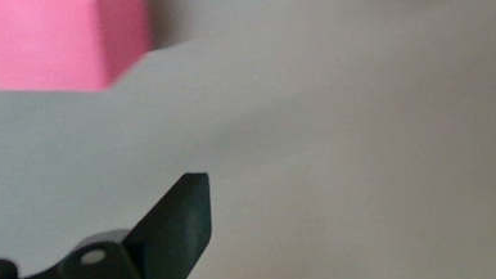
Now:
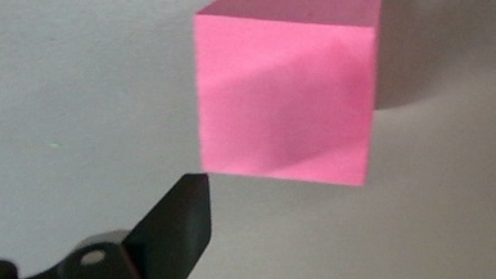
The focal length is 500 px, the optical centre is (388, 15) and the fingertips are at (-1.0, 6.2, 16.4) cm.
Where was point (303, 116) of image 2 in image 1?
[54, 47]
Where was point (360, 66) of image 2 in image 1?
[86, 9]
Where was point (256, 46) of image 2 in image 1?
[16, 1]
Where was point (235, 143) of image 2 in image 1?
[13, 68]
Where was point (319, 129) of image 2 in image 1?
[67, 54]
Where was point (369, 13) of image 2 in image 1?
out of view
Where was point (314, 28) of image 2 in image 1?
out of view
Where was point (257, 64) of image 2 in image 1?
[18, 13]
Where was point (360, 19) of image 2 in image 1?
out of view
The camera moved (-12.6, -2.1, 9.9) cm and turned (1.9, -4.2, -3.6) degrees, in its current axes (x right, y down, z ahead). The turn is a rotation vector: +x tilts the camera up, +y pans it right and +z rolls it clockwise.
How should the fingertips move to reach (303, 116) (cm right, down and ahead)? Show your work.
Same point in image 1: (54, 47)
Lens distortion: small
Corrected for the turn = (54, 47) rotated by (-1.9, 4.2, 3.6) degrees = (102, 43)
Shift in x = 102 - 303 = -201 px
Pixels from centre = 102 - 388 = -286 px
Depth = (focal length · move right - pixels from centre · move ahead) / shift = (500 · (-12.6) - (-286) · 9.9) / (-201) = (-6300 - (-2831.4)) / (-201) = -3468.6 / (-201) = 17.3 cm
Right of the camera = (x - centre x) · depth / focal length = (303 - 388) · 17.3 / 500 = -2.9 cm
Down from the camera = (y - centre y) · depth / focal length = (116 - 15) · 17.3 / 500 = 3.5 cm
From the fingertips = (right, down, depth) - fingertips = (-2.9, 3.5, 17.3) - (-1.0, 6.2, 16.4) = (-1.9, -2.7, 0.9) cm
Would closing now pinch that exact spot? no
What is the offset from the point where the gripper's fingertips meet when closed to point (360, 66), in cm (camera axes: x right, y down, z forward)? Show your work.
Same point in image 1: (86, 9)
Lens distortion: small
Corrected for the turn = (86, 9) rotated by (-1.9, 4.2, 3.6) degrees = (134, 8)
Shift in x = 134 - 360 = -226 px
Pixels from centre = 134 - 388 = -254 px
Depth = (focal length · move right - pixels from centre · move ahead) / shift = (500 · (-12.6) - (-254) · 9.9) / (-226) = (-6300 - (-2514.6)) / (-226) = -3785.4 / (-226) = 16.7 cm
Right of the camera = (x - centre x) · depth / focal length = (360 - 388) · 16.7 / 500 = -0.9 cm
Down from the camera = (y - centre y) · depth / focal length = (66 - 15) · 16.7 / 500 = 1.7 cm
From the fingertips = (right, down, depth) - fingertips = (-0.9, 1.7, 16.7) - (-1.0, 6.2, 16.4) = (0.1, -4.5, 0.3) cm
Would closing now pinch that exact spot? no
